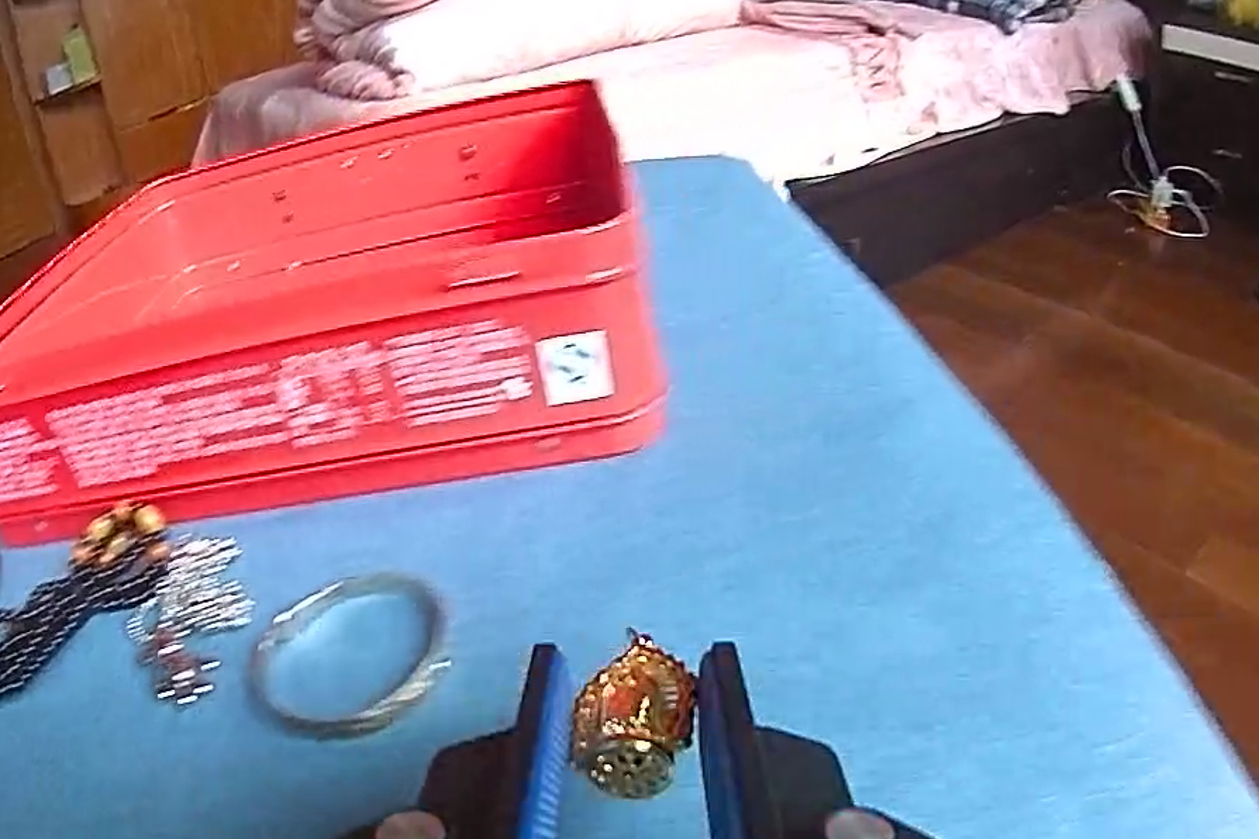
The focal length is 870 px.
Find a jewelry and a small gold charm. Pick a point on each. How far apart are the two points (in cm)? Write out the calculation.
Jewelry: at (416, 591), depth ≈ 20.6 cm
Small gold charm: at (634, 711), depth ≈ 12.2 cm
Difference across the image ≈ 5.3 cm
Depth difference = 20.6 - 12.2 = 8.4 cm
Distance = √(difference across the image² + depth difference²) = √(5.3² + 8.4²) = 9.9 cm
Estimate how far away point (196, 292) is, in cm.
42.5
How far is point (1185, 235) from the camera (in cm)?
157.9
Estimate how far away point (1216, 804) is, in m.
0.127
